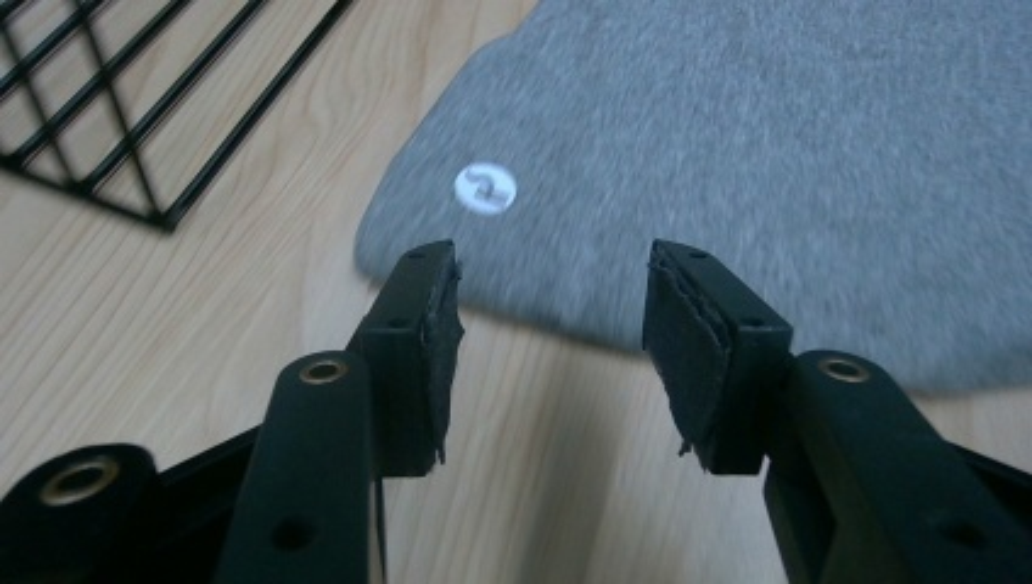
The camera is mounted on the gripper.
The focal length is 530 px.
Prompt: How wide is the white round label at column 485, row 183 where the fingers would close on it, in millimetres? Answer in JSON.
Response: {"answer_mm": 17}

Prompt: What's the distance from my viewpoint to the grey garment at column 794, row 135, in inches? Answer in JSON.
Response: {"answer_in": 6.3}

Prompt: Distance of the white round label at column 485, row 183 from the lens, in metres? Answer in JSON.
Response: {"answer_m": 0.159}

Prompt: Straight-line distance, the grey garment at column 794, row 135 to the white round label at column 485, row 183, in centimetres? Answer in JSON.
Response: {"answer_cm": 9.5}

